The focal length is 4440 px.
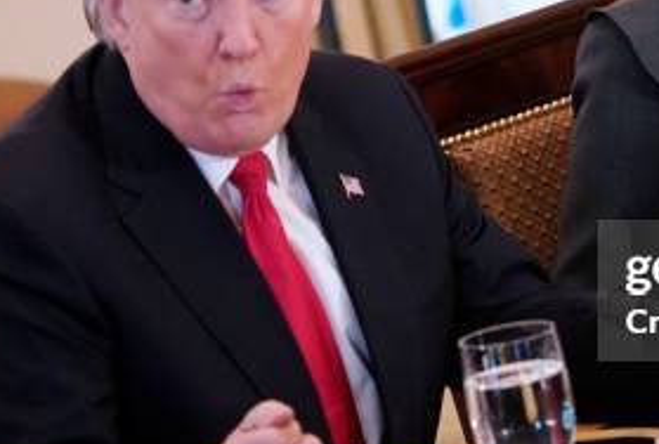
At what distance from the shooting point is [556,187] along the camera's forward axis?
5.33m

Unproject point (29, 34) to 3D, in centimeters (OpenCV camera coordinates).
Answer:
(-69, -43, 1027)

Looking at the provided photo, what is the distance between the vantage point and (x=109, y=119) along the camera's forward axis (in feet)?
14.8

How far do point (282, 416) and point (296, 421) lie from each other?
0.29m

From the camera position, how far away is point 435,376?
465 cm

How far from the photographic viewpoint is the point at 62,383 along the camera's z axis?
4.21 meters

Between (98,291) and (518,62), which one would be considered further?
(518,62)

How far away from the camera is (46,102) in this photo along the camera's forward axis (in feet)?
15.0

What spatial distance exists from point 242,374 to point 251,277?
0.35 ft

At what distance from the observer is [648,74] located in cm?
526

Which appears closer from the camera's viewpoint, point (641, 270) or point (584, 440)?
point (584, 440)

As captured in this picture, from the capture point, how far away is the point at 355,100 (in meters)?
4.84

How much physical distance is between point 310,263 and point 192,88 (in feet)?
0.88

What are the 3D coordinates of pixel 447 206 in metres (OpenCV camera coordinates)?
(0.13, -0.02, 4.87)

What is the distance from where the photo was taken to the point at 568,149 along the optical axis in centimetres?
536

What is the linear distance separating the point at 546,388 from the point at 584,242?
1760 millimetres

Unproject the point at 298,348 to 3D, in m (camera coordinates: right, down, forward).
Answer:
(-0.03, 0.13, 4.41)

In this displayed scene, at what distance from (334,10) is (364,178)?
6.11 m

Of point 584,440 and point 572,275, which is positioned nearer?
point 584,440

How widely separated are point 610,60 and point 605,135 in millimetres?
125

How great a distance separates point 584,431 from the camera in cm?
428
